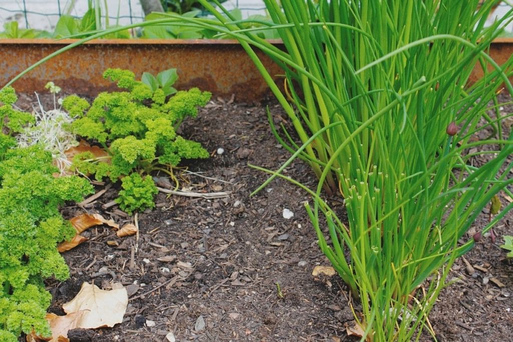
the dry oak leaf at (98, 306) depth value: 925 millimetres
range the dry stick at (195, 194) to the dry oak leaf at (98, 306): 215 millimetres
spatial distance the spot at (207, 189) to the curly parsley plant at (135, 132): 117 millimetres
